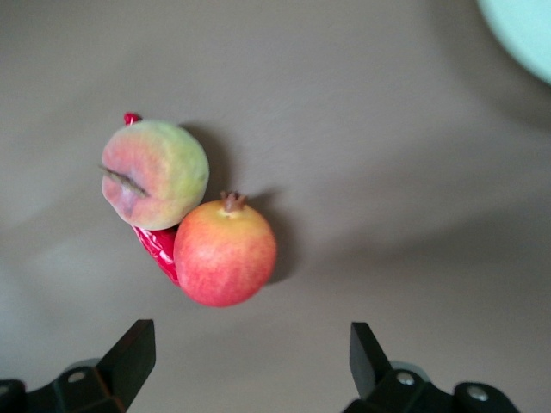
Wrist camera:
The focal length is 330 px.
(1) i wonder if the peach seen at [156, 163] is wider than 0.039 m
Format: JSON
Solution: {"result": true}
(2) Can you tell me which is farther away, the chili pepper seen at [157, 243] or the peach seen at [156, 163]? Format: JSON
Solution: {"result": "chili pepper"}
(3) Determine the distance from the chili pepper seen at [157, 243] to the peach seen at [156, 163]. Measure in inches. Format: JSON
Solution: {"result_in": 2.8}
